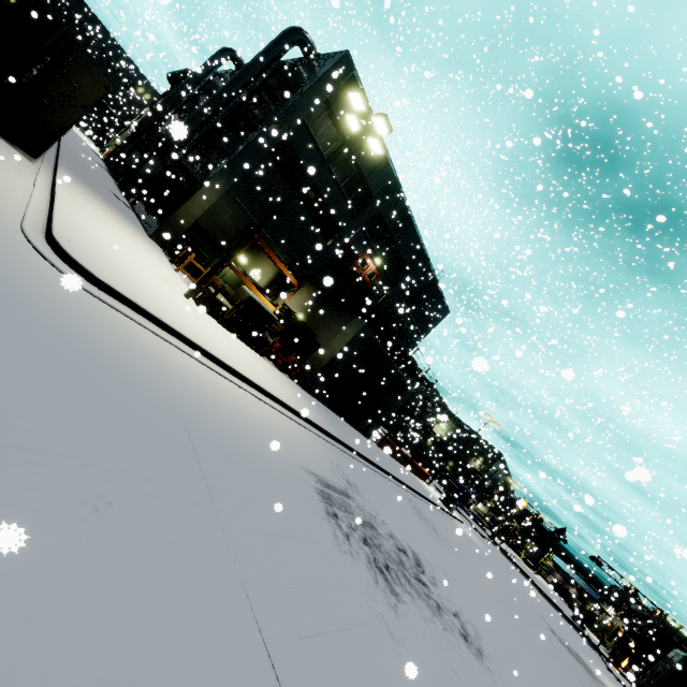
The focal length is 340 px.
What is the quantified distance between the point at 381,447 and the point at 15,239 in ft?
80.9

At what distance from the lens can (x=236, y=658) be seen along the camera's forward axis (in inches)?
118

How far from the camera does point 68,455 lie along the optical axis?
10.9 ft

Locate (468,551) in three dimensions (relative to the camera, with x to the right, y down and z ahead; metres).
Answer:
(7.99, 13.27, 21.95)

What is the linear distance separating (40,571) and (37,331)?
10.9 feet

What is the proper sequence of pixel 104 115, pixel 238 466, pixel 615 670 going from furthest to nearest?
pixel 104 115, pixel 615 670, pixel 238 466

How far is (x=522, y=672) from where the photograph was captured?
9742 millimetres

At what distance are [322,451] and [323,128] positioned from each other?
18.7m

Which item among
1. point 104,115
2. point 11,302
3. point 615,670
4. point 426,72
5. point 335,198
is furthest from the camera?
point 104,115

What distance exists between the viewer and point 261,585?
399 centimetres

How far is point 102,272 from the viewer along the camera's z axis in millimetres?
7551

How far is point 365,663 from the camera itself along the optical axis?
4406 mm

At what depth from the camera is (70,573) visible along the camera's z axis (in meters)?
2.49

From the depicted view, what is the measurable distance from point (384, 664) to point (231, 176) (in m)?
20.7

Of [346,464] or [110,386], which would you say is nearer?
[110,386]

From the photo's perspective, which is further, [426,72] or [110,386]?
[426,72]

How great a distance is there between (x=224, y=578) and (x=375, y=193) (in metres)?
25.2

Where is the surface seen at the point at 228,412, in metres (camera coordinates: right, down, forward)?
(-2.56, 1.54, 7.63)

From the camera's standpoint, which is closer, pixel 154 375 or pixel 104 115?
pixel 154 375

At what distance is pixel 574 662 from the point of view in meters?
19.9

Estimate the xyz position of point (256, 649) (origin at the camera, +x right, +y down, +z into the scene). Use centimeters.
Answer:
(-82, 289, 323)

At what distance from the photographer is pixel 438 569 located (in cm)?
1161

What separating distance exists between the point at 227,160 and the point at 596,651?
213 ft
